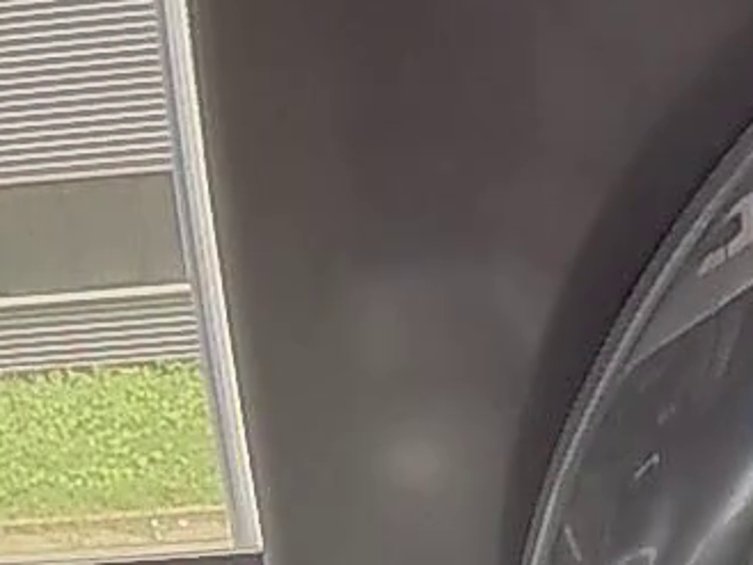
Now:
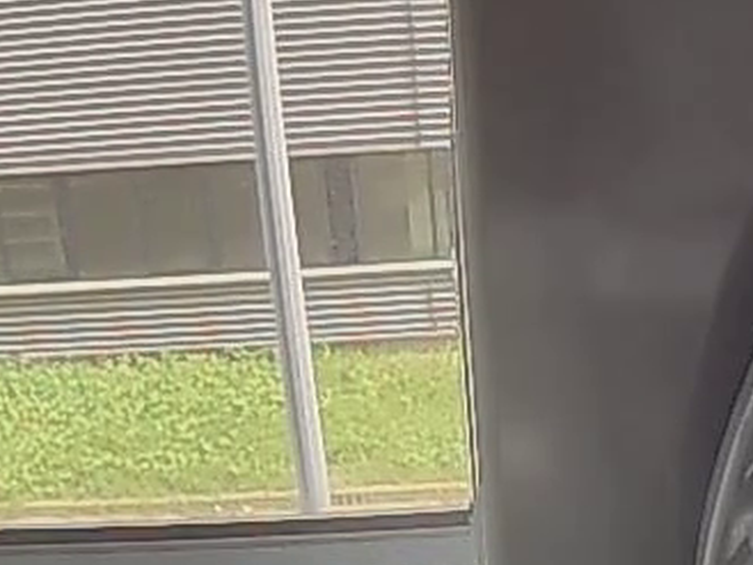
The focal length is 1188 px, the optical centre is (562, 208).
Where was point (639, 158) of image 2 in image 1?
[445, 186]
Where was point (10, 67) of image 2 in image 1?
out of view
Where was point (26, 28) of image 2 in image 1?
out of view
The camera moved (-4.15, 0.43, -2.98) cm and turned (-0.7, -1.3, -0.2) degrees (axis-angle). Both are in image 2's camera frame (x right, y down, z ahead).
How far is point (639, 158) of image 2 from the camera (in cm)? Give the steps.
Match in image 1: (445, 186)
Lens distortion: small
Without the rotation = (445, 186) rotated by (0.7, 1.3, 0.2) degrees = (472, 171)
Disparity in x = 472 - 639 = -167 px
Pixels from centre = 472 - 562 = -90 px
Depth = (focal length × move right - pixels from centre × move ahead) / disparity = (1188 × (-4.15) - (-90) × (-2.98)) / (-167) = (-4930.2 - 268.2) / (-167) = -5198.4 / (-167) = 31.1 cm
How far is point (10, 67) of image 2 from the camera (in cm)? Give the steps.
Match in image 1: out of view, so can't triangulate
Depth by eye ≈ 94.4 cm
